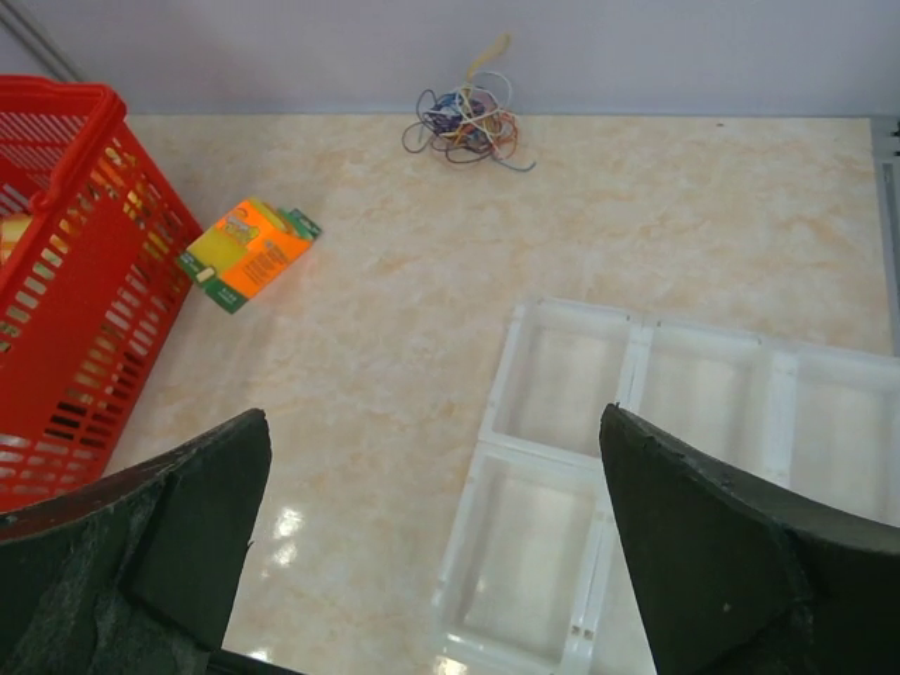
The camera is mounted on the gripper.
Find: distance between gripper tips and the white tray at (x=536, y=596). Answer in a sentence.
The white tray at (x=536, y=596) is 16.7 inches away.

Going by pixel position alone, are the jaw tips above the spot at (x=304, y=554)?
Yes.

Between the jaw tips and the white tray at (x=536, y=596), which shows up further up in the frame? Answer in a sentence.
In the frame, the jaw tips appear further up.

